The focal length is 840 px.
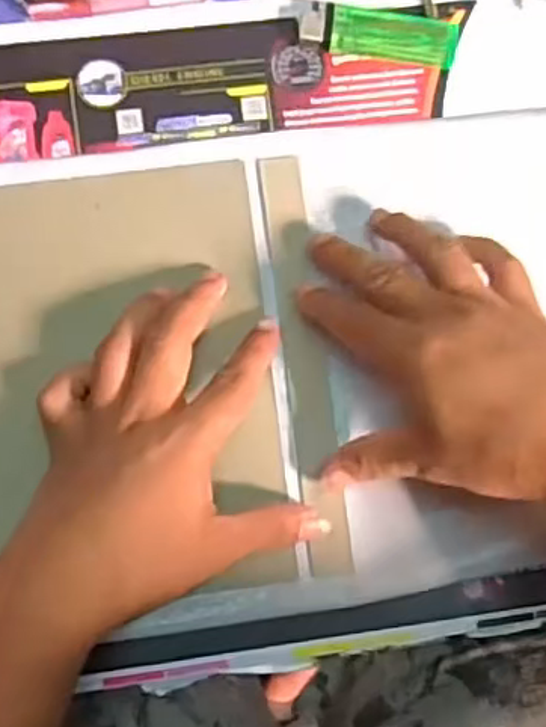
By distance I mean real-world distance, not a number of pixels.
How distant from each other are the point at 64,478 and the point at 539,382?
20.8 cm

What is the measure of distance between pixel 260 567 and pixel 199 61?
0.846ft

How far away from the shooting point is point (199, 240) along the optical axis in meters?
0.43

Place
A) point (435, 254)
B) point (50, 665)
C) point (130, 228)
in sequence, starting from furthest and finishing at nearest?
point (130, 228), point (435, 254), point (50, 665)

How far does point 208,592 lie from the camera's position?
40.1 centimetres

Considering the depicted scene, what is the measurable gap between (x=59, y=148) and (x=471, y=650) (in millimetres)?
354

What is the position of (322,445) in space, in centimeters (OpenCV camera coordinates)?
(2.5, 4.1, 41.6)

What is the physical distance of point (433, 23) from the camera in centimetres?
43.7

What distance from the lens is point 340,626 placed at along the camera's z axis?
40.7cm

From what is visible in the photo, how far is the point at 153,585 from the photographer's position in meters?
0.34

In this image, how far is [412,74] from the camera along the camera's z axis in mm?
438

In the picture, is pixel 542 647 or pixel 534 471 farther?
pixel 542 647

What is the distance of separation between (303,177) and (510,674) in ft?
0.97

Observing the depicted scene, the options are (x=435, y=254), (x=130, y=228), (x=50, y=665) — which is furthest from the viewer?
(x=130, y=228)

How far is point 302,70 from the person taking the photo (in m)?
0.44

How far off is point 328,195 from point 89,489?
18.8 cm

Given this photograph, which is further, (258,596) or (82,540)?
(258,596)

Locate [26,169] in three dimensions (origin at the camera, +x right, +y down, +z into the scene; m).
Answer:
(-0.122, -0.096, 0.427)

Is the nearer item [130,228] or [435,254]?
[435,254]

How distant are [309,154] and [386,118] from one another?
0.153 feet

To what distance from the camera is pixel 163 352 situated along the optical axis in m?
0.38

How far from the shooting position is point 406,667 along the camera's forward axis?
0.49 m

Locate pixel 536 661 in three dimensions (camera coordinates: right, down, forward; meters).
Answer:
(0.148, 0.167, 0.460)
